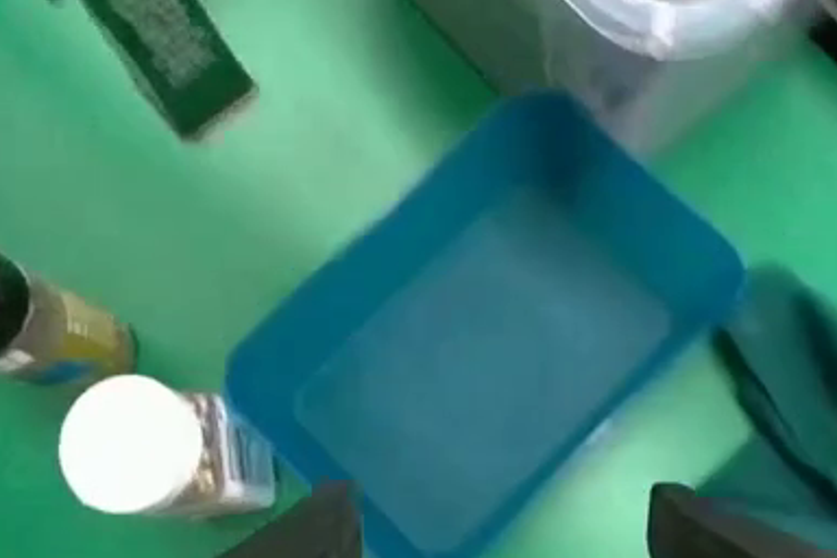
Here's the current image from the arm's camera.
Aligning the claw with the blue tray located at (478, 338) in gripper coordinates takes 0.3in right and 1.7in down.
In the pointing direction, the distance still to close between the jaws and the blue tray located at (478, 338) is 9.1in.
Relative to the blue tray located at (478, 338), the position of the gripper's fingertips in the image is lower.
